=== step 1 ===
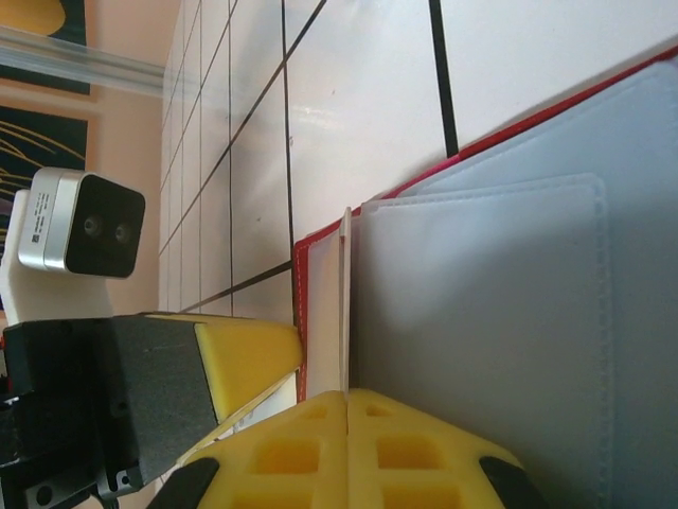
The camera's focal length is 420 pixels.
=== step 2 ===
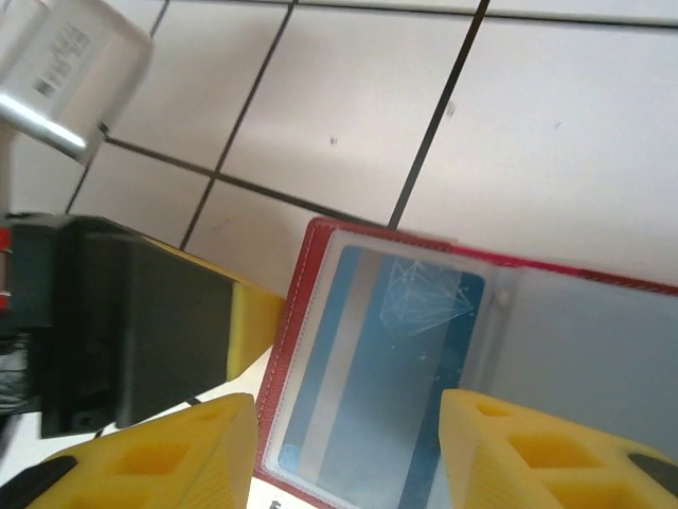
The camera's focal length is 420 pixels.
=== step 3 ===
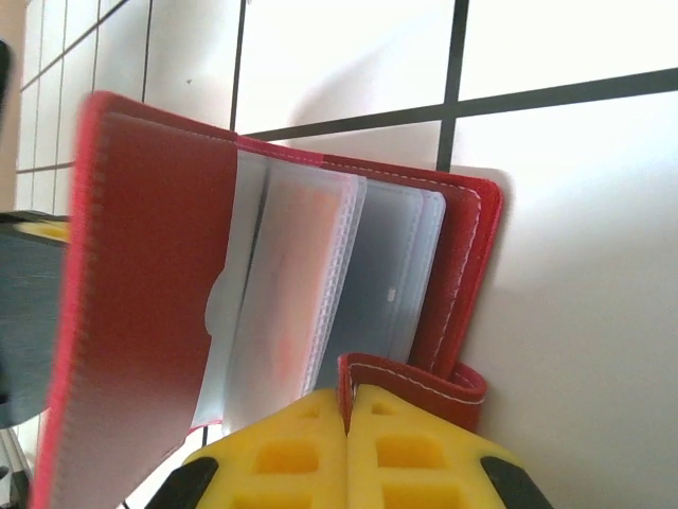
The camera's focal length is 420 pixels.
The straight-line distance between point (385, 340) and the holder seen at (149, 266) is 58 millimeters.
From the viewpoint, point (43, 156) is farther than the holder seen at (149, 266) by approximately 324 millimeters.
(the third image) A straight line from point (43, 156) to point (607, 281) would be 495 millimeters long.
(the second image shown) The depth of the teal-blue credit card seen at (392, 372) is 148 millimeters.
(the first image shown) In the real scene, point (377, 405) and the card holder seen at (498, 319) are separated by 29 millimeters, point to point.
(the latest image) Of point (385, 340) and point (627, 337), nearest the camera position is point (627, 337).
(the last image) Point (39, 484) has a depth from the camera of 83 millimeters.
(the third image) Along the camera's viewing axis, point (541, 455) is 84 millimeters out.
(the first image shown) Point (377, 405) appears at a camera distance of 82 millimeters.
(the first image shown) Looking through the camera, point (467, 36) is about 98 millimeters away.
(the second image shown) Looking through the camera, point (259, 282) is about 187 millimeters away.
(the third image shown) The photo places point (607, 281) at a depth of 77 millimeters.
